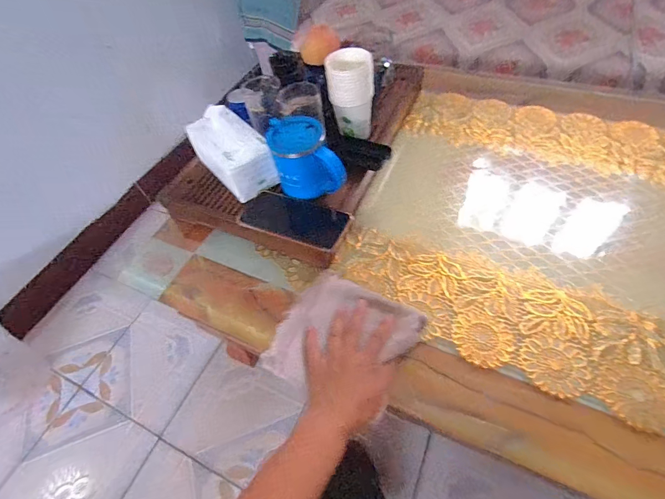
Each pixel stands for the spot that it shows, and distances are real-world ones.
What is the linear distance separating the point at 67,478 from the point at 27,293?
1.726 feet

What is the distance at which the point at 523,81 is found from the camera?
843 millimetres

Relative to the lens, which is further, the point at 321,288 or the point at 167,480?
the point at 167,480

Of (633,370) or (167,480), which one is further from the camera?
(167,480)

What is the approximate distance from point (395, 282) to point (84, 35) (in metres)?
1.235

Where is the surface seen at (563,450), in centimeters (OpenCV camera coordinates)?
(26.3, 22.9, 39.9)

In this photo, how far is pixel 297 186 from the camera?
536mm

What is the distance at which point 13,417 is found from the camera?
85.9 centimetres

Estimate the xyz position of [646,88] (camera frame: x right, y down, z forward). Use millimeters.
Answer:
(879, -451, 978)

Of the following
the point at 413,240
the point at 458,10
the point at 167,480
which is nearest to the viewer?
the point at 413,240

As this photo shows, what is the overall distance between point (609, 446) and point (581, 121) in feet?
1.995

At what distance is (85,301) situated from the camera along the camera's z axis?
1.063 metres

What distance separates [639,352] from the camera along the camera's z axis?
43.5 cm

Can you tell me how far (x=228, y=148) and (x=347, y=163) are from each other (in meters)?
0.193

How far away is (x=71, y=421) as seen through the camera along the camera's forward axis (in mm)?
892

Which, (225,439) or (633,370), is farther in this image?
(225,439)

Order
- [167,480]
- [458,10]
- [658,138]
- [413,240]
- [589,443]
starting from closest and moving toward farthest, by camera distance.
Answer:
1. [589,443]
2. [413,240]
3. [658,138]
4. [167,480]
5. [458,10]

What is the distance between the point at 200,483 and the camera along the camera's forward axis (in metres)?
0.807

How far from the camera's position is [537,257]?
20.88 inches

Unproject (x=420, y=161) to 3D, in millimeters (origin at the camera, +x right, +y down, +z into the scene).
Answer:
(174, -174, 694)

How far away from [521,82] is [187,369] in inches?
44.16

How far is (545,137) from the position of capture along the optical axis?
0.682m

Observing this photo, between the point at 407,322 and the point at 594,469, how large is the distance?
252 mm
